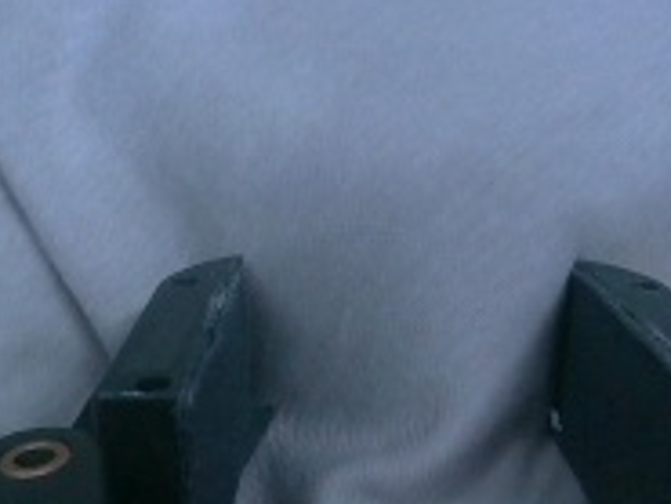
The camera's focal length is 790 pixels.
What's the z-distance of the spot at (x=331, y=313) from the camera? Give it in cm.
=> 9.9
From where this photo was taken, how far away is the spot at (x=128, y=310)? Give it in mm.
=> 102
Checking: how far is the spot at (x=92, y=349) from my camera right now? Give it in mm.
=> 105
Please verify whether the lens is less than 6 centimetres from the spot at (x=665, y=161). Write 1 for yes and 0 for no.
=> 0
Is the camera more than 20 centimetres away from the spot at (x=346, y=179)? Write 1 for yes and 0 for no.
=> 0
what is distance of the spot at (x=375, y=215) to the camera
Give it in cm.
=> 10.3
